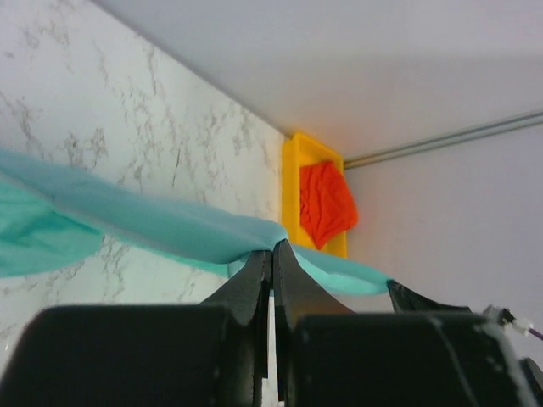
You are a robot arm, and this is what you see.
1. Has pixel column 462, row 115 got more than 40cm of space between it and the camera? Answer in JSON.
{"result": true}
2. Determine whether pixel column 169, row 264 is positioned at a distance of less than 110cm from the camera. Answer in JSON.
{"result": true}
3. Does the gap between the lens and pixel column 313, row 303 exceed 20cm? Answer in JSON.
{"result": false}
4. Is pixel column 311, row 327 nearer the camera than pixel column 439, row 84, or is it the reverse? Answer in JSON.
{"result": "pixel column 311, row 327"}
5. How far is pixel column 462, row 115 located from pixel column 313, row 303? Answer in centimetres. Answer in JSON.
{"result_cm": 90.0}
